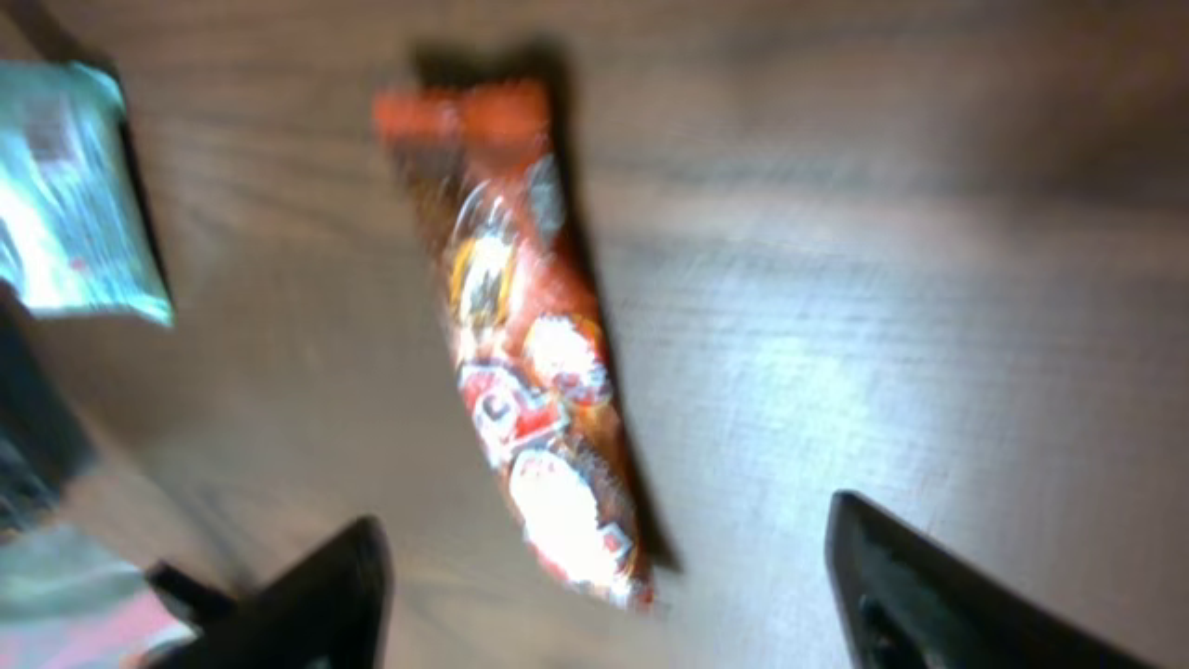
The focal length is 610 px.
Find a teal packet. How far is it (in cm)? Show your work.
Position in the image: (77, 257)
Edge pixels: (86, 67), (86, 313)
Size in the image = 313 - 67 = 246 px
Physical size ≈ 10.5 cm
Distance from the camera = focal length × physical size / size in the image = 610 × 10.5 / 246 = 26.0 cm
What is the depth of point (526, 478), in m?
0.183
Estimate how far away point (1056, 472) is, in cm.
12.7
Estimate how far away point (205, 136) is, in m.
0.221
